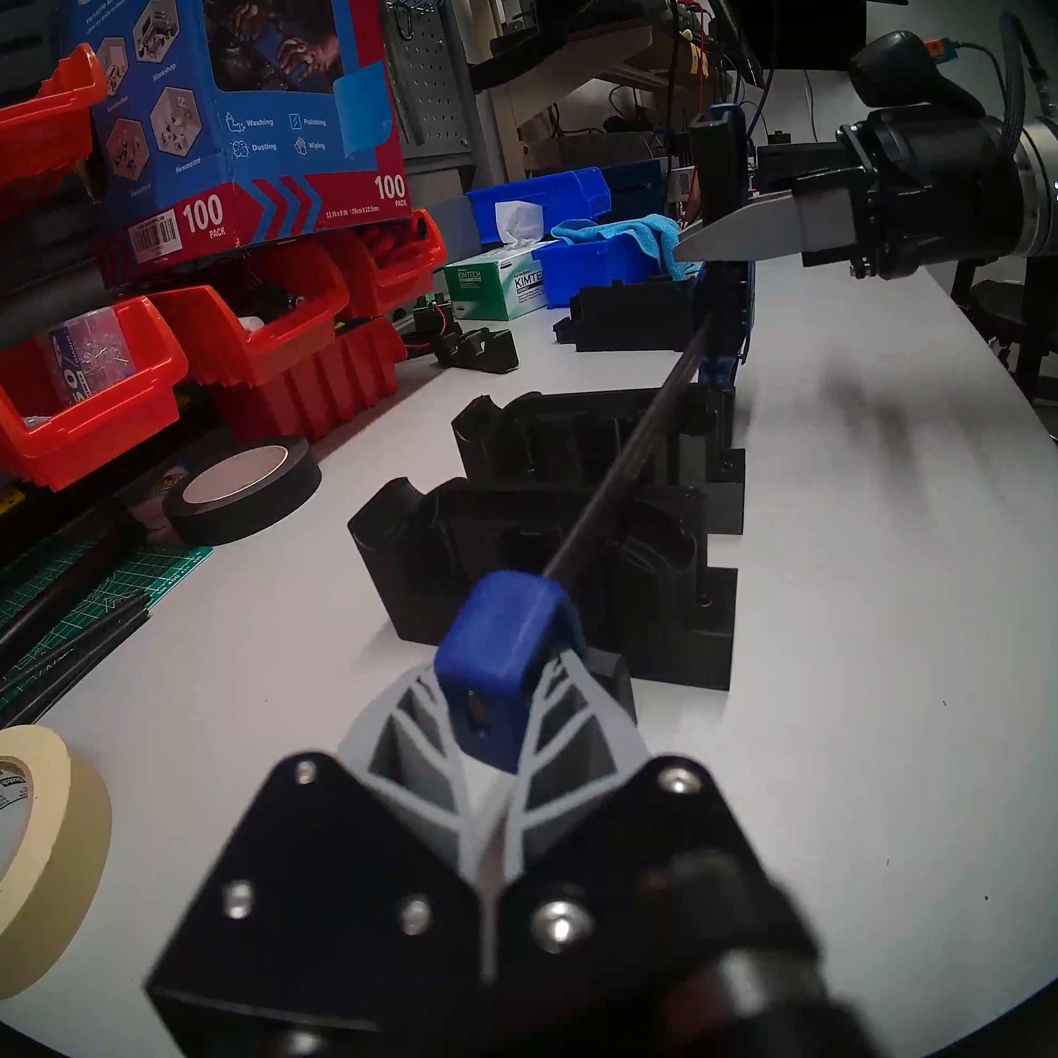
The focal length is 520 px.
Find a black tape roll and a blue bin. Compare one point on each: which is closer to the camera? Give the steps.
Black tape roll: pixel (260, 482), depth ≈ 33.0 cm
Blue bin: pixel (572, 266), depth ≈ 60.7 cm
Depths: 33.0 < 60.7
Closer: black tape roll
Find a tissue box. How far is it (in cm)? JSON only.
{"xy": [497, 284], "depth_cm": 63.6}
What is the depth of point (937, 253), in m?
0.19
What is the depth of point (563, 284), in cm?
63.0
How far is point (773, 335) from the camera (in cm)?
42.2
